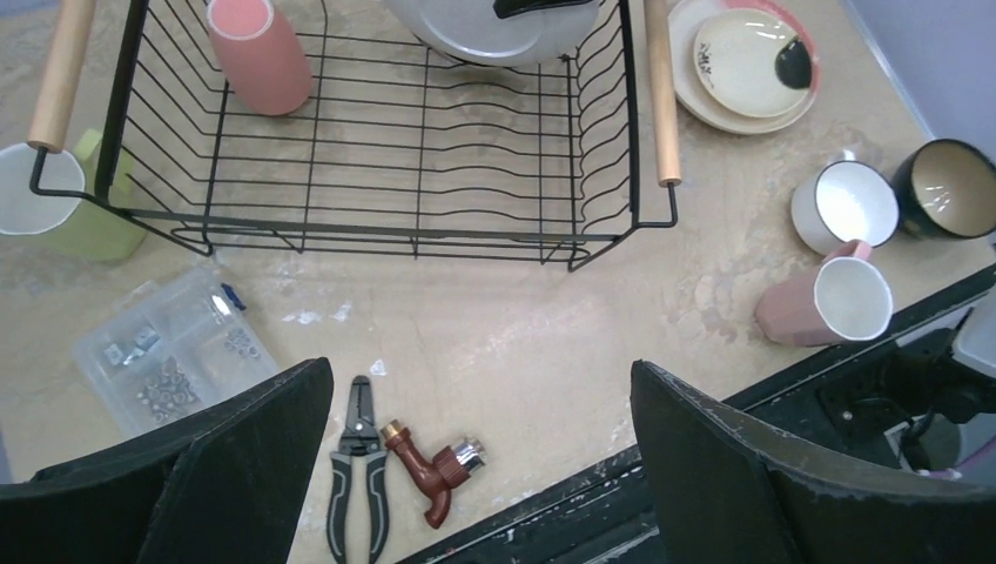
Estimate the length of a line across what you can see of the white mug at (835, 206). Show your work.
Actual size: about 11.5 cm
Edge pixels: (792, 214), (895, 197)
Size in pixels = sqrt((895 - 792)^2 + (214 - 197)^2) = 104 px
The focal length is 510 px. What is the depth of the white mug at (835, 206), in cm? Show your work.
Depth = focal length * actual size / size in pixels = 510 * 11.5 / 104 = 56.4 cm
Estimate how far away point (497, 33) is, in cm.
44.0
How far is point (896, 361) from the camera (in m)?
0.569
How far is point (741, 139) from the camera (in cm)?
63.8
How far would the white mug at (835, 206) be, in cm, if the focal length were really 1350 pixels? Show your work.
Depth = focal length * actual size / size in pixels = 1350 * 11.5 / 104 = 149.3 cm
